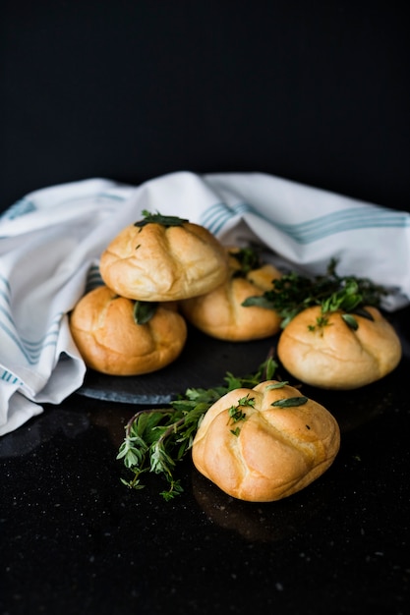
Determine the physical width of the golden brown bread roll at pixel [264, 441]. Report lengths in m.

About 0.093 meters

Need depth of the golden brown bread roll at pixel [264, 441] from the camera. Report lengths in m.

About 0.636 meters

